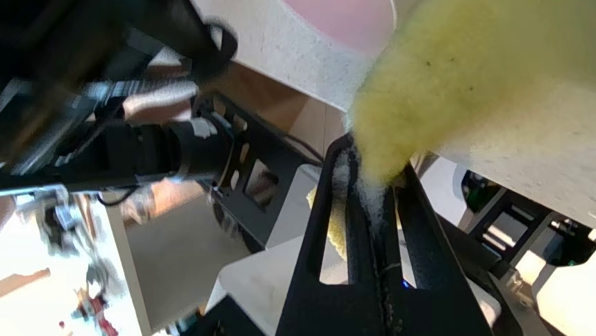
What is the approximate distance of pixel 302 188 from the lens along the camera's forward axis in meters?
0.559

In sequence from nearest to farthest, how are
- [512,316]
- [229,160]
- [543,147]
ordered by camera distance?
[543,147] → [512,316] → [229,160]

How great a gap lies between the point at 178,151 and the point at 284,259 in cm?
27.1

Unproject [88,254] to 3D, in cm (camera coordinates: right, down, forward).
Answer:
(-76.4, 31.7, 166.9)

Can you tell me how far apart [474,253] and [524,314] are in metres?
0.109

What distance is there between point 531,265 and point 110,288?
140.5 centimetres

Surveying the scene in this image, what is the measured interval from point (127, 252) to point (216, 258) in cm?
46.0

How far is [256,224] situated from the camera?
62.1 centimetres

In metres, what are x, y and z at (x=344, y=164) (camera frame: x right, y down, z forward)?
(0.013, -0.001, 0.127)

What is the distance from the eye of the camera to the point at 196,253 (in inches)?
74.55

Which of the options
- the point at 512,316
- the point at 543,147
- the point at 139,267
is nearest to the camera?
the point at 543,147

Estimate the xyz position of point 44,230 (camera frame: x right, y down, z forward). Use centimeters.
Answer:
(-98.4, 24.2, 177.9)

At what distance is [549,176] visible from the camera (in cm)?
32.7

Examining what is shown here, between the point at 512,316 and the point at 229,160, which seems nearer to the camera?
the point at 512,316

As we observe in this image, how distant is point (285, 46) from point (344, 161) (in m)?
0.382

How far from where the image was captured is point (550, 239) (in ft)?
3.608

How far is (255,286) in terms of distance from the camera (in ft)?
1.123

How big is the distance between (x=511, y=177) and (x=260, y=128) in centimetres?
35.1

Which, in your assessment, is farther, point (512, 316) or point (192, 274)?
point (192, 274)

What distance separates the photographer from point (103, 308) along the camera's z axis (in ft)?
5.646

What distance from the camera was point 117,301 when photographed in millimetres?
1664

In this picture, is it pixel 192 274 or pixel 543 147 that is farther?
pixel 192 274

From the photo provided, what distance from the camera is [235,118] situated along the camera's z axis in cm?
64.2
